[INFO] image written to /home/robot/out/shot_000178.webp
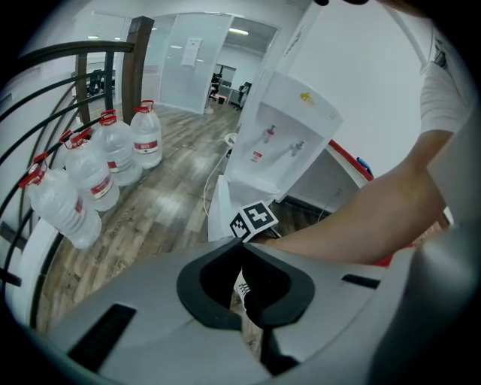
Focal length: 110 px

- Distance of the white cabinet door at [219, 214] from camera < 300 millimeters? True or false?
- False.
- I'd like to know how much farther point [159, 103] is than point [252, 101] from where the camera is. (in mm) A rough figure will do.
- 1710 millimeters.
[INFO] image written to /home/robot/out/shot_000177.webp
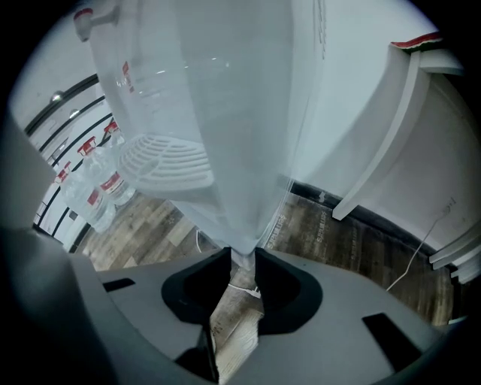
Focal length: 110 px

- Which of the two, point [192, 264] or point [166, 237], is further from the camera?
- Point [166, 237].
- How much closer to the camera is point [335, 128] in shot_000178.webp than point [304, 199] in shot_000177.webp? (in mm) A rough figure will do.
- 283 millimeters.
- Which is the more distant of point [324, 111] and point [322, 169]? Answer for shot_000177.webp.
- Point [322, 169].
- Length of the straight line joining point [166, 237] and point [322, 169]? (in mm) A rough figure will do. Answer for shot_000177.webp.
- 767 millimeters.
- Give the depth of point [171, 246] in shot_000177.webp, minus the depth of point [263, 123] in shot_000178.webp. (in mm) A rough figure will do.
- 122 millimeters.
